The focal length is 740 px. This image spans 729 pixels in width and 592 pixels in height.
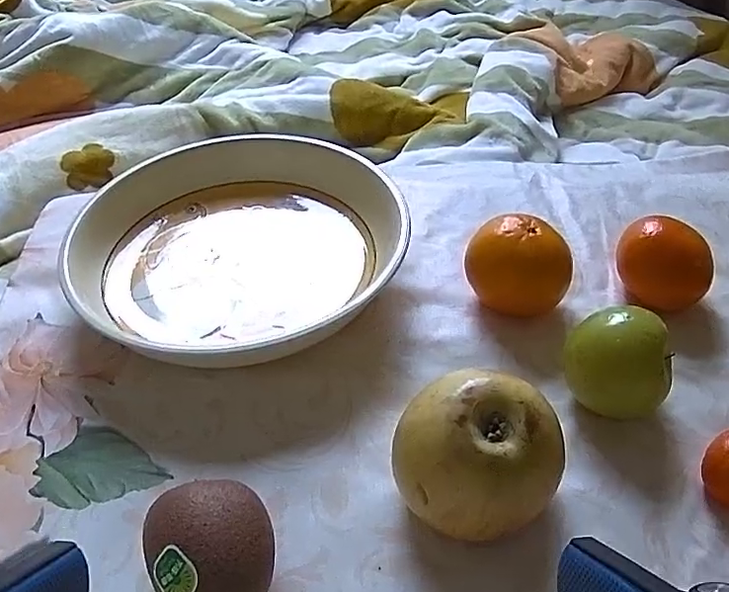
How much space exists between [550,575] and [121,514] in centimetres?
19.0

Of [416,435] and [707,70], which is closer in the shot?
[416,435]

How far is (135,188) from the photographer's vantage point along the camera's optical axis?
0.453 metres

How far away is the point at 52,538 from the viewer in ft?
0.975

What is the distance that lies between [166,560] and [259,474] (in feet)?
0.250

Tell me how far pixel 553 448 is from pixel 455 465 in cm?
4.1

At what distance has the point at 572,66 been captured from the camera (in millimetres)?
985

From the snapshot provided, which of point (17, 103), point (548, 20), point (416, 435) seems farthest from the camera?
point (548, 20)

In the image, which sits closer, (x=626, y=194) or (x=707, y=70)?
(x=626, y=194)

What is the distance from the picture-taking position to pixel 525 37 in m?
1.009

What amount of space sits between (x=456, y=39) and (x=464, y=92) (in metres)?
0.168

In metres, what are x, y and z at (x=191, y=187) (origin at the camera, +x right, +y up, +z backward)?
(-0.113, 0.073, -0.474)

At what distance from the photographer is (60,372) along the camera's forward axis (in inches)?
14.55

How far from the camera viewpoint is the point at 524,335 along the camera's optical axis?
386 millimetres

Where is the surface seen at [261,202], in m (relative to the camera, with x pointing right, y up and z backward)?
(-0.065, 0.060, -0.465)

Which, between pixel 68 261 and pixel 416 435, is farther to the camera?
pixel 68 261

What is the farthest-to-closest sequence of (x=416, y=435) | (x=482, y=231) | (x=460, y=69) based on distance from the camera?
1. (x=460, y=69)
2. (x=482, y=231)
3. (x=416, y=435)

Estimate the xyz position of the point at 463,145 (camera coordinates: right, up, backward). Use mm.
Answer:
(105, 160, -769)

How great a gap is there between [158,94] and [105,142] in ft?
0.554

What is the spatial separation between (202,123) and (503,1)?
0.618 m

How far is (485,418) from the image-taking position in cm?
27.9

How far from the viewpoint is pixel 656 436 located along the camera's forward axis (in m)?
0.335

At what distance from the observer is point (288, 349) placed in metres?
0.354
